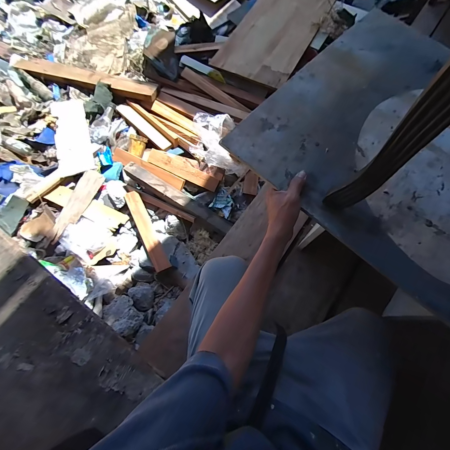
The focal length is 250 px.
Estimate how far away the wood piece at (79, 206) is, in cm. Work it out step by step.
Opposite edges: (97, 172), (51, 243)
True size ≈ 33.2 cm
Size in pixels = √((97 − 51)² + (243 − 172)²) = 85 px
Distance from the camera = focal length × true size ÷ size in pixels = 250 × 33.2 ÷ 85 = 97.6 cm
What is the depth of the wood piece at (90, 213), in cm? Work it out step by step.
Opposite edges: (52, 190), (125, 223)
True size ≈ 31.6 cm
Size in pixels = √((125 − 52)² + (223 − 190)²) = 80 px
Distance from the camera = focal length × true size ÷ size in pixels = 250 × 31.6 ÷ 80 = 98.8 cm
